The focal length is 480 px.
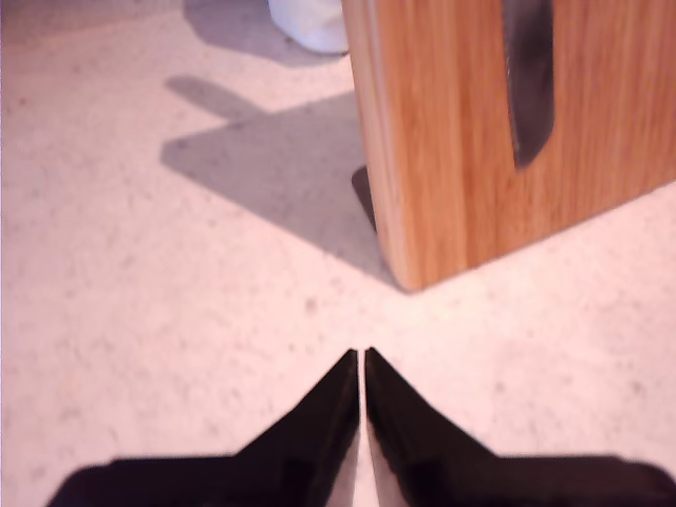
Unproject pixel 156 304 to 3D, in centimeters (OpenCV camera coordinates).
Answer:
(-11.5, 2.5, 28.5)

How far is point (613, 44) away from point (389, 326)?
0.198m

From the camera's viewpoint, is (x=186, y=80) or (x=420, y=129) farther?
(x=186, y=80)

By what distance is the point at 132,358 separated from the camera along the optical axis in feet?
0.851

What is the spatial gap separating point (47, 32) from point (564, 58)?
2.013ft

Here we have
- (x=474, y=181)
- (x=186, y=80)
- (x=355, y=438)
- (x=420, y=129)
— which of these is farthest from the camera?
(x=186, y=80)

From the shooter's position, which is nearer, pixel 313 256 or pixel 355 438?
pixel 355 438

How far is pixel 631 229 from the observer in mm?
319

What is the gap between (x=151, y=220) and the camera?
1.108 ft

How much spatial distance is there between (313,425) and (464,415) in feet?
0.530

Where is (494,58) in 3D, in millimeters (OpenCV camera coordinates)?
(70, -99, 233)

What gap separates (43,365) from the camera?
25.8 cm

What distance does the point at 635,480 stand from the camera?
5.3 cm

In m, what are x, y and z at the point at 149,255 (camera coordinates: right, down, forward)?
(-0.131, -0.005, 0.314)

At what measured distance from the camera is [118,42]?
1.799 feet

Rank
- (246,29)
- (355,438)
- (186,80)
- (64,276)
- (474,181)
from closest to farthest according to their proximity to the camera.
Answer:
1. (355,438)
2. (474,181)
3. (64,276)
4. (186,80)
5. (246,29)

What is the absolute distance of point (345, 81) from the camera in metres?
0.471

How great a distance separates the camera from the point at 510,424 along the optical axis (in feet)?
0.750

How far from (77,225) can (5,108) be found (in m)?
0.220

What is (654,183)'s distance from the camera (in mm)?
331

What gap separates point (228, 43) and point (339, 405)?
1.768 feet

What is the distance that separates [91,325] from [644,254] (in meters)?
0.338
